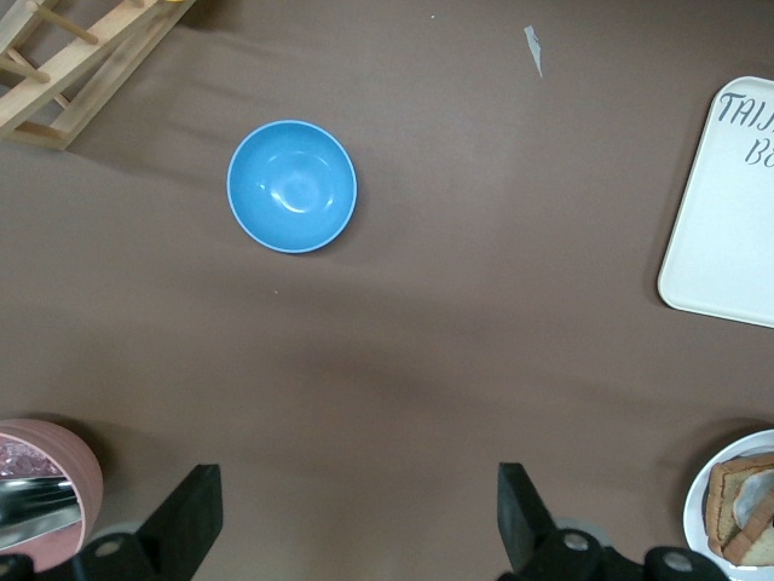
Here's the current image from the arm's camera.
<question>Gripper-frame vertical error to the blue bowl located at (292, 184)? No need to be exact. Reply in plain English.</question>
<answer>6 inches up in the wrist view.</answer>
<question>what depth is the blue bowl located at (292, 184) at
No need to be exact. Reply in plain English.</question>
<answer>The blue bowl located at (292, 184) sits about 21 inches away.</answer>
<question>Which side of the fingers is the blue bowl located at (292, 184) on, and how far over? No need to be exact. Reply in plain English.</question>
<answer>From here, 4 inches to the left.</answer>
